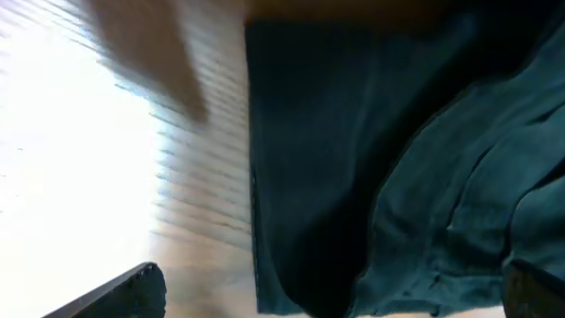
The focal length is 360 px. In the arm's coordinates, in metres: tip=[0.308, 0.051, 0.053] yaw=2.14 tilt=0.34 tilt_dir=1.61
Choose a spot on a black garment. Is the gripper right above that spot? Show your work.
Black garment: pixel (528, 179)
Going straight down, the gripper lands at: (285, 167)
Gap right in the image ≈ 0.122 m
Gap up in the image ≈ -0.032 m
Image right, in the arm's axes = (cos(yaw), sin(yaw)) = (cos(2.14), sin(2.14)) = (-0.539, 0.842)
Image up, in the arm's axes = (-sin(yaw), cos(yaw)) = (-0.842, -0.539)
Move = gap right · image right + gap up · image up = 0.122 · (-0.539, 0.842) + (-0.032) · (-0.842, -0.539) = (-0.039, 0.120) m
Target = tip + move = (0.308, 0.051) + (-0.039, 0.120) = (0.269, 0.171) m
Distance to move = √((-0.039)² + 0.120²) = 0.126 m
Lined up (within 0.02 m)? 0.126 ≥ 0.02, so no
